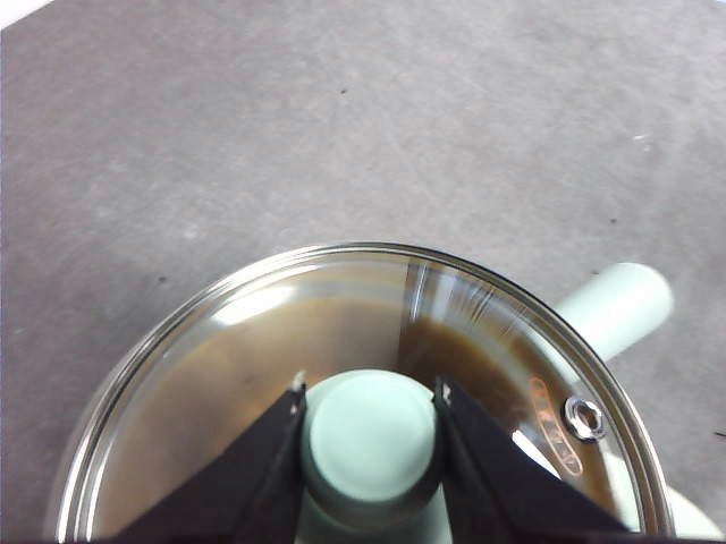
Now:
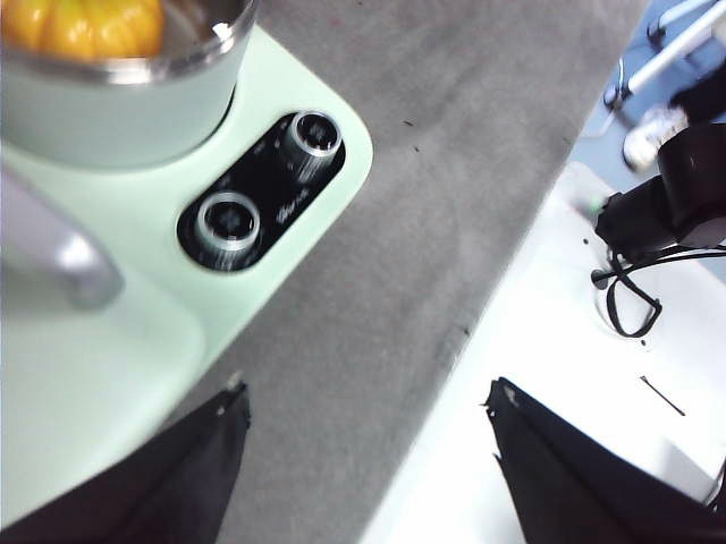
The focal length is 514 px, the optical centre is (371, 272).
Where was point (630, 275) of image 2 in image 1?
out of view
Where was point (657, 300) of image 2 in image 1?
out of view
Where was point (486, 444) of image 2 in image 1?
out of view
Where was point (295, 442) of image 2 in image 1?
out of view
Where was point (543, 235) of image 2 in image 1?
out of view
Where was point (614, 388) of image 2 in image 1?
out of view
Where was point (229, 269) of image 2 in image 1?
out of view
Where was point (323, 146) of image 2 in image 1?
out of view
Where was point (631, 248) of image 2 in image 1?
out of view
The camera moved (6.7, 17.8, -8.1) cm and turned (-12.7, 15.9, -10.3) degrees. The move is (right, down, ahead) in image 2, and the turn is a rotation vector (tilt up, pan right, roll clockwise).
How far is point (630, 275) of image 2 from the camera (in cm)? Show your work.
Same point in image 1: out of view, so can't triangulate
Depth by eye ≈ 48.8 cm
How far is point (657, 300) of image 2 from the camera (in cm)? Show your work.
Same point in image 1: out of view, so can't triangulate
Depth by eye ≈ 49.2 cm
